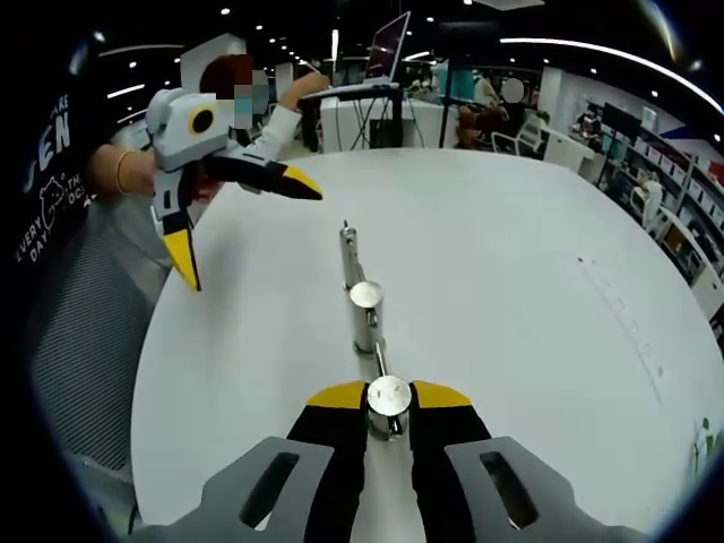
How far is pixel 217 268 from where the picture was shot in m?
0.245

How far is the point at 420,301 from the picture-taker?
216mm

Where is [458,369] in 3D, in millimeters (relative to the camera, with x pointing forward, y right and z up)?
(168, 63, -73)

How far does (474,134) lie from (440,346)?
2261mm

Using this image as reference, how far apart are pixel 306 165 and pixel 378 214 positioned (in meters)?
0.270

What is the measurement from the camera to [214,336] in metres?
0.181

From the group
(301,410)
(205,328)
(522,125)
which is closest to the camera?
(301,410)

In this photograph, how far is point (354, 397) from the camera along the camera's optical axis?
9.3 cm

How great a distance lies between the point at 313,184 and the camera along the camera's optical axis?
22.2cm

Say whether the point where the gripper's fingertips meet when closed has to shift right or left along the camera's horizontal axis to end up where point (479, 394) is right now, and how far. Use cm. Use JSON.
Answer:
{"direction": "right", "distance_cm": 7.3}

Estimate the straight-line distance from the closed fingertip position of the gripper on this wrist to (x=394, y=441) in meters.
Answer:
0.049

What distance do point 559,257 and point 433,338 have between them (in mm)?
236

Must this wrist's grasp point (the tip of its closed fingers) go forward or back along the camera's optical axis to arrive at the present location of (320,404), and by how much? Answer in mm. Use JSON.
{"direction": "back", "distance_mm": 41}

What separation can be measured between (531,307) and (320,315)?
0.682 ft

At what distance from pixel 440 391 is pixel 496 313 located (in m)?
0.140

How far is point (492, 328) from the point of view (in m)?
0.193

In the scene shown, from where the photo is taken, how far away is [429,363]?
0.566 feet

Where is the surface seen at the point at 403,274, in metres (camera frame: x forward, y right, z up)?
(0.240, 0.026, 0.001)

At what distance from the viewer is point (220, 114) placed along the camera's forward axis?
0.470 ft

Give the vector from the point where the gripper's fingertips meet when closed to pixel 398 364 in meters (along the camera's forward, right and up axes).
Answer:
(0.047, 0.013, -0.006)

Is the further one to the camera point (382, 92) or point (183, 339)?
point (382, 92)

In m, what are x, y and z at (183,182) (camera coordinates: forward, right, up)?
(0.148, -0.172, 0.083)

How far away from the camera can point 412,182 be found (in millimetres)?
400

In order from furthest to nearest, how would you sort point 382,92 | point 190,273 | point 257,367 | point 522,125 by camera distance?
point 522,125 → point 382,92 → point 257,367 → point 190,273

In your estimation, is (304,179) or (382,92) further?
(382,92)

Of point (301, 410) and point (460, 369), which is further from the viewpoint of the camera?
point (460, 369)

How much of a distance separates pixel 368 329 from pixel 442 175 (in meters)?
0.389
